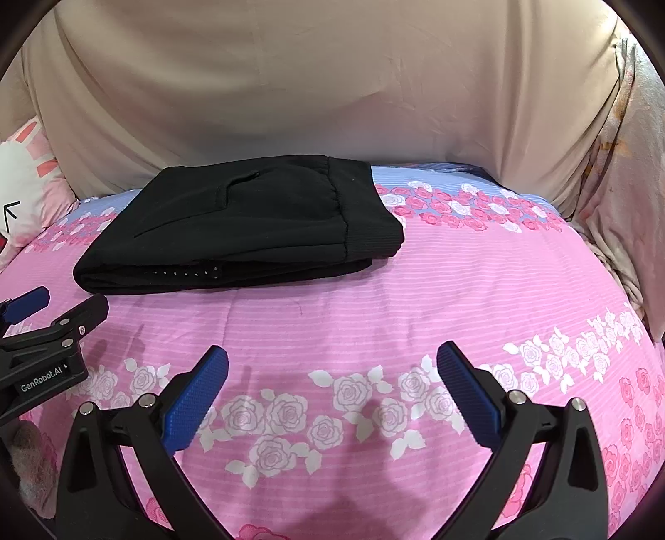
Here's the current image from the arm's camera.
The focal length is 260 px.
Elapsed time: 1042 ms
> How do point column 522, row 222 and point column 331, row 384 compare, which is closer to the camera?
point column 331, row 384
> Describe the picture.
A folded black garment lies on a pink floral bedspread in front of a beige fabric backdrop, with black gripper jaws with blue pads in the foreground.
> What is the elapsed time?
The elapsed time is 1042 ms.
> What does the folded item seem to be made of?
It seems to be made of fabric.
> Depth reading at the pants at pixel column 249, row 224 (inches)?
7.2
